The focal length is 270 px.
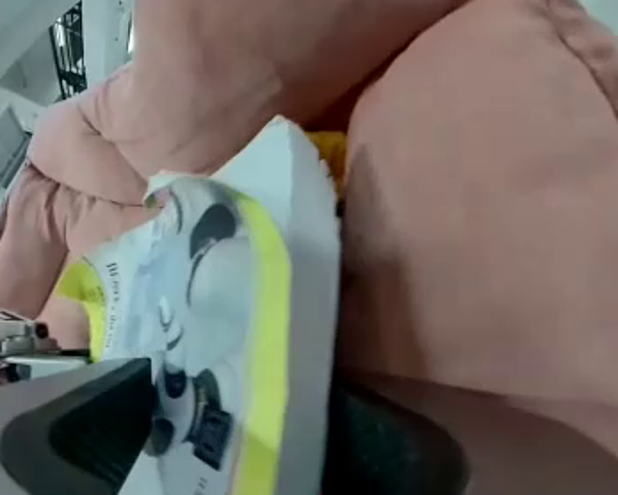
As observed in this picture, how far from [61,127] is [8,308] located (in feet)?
1.133

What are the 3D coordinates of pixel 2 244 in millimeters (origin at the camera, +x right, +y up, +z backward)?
(-540, -4, -283)

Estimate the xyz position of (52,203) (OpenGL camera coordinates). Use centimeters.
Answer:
(-46.3, 7.8, -34.4)

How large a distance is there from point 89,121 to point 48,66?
22.657ft

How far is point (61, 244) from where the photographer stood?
1.135 ft

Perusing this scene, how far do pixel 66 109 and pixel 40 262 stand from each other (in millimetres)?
280

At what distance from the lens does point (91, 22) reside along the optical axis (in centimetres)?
251.7

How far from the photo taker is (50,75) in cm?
346.3

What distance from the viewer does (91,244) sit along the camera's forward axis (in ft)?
1.139

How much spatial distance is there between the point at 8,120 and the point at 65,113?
6.381 ft

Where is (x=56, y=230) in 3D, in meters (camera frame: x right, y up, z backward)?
(-0.443, 0.026, -0.341)

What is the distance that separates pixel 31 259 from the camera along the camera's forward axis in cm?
31.0

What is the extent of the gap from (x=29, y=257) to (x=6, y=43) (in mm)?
3214

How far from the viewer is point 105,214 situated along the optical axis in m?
0.352

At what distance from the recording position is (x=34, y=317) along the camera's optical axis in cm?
31.2

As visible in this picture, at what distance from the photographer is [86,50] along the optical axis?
2984 mm

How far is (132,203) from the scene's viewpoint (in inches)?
13.80
